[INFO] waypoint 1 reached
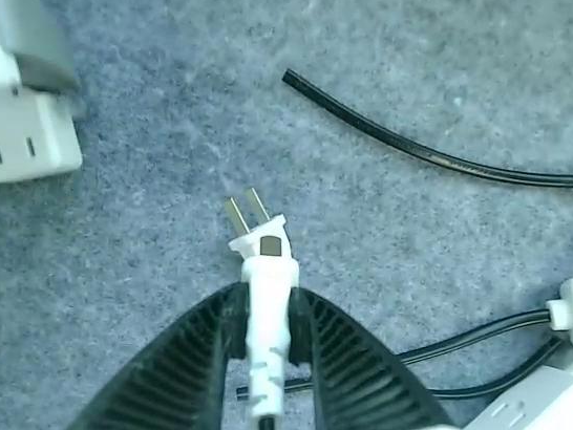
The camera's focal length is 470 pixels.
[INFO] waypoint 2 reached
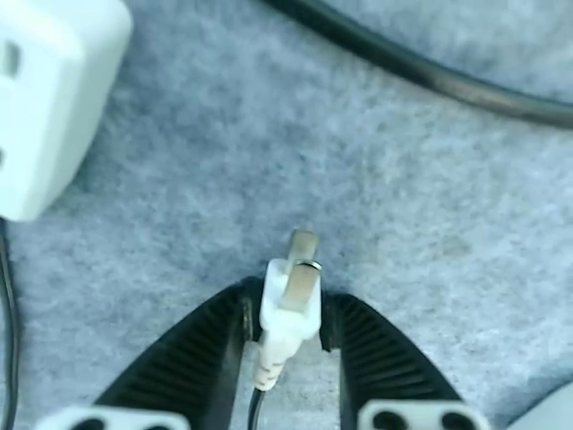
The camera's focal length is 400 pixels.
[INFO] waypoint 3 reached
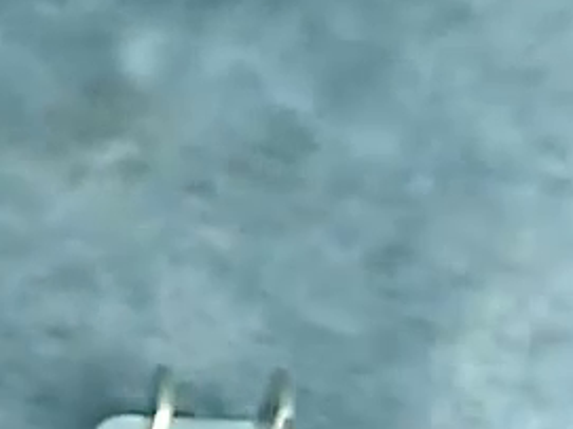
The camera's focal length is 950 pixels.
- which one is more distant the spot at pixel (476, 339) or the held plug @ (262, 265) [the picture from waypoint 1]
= spot at pixel (476, 339)
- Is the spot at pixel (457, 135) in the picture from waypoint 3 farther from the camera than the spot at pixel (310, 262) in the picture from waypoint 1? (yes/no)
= no
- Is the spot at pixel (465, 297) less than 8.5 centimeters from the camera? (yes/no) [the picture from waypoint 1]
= no
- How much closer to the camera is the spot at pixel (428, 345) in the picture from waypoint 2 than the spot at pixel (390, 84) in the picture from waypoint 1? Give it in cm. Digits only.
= 5.6
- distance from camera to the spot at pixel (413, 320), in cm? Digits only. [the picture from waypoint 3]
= 9.2
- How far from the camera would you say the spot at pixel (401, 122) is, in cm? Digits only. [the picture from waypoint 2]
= 9.1
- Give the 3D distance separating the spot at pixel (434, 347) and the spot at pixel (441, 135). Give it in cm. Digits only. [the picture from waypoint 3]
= 2.4
